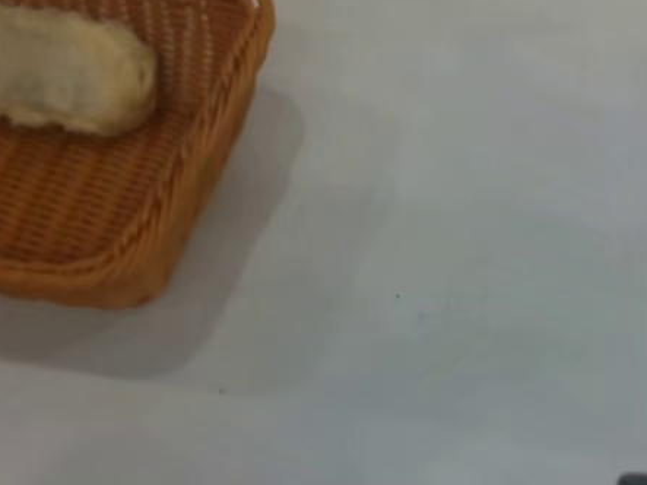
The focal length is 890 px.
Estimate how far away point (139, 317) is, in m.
0.468
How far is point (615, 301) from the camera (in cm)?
47.2
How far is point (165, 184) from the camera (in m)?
0.417
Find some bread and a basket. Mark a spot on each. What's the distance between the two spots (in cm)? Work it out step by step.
Bread: pixel (47, 69), depth ≈ 48.3 cm
Basket: pixel (81, 208), depth ≈ 48.9 cm
Offset in the image plane ≈ 7.6 cm
Depth offset = 48.9 - 48.3 = 0.6 cm
Total distance = √(offset in the image plane² + depth offset²) = √(7.6² + 0.6²) = 7.6 cm
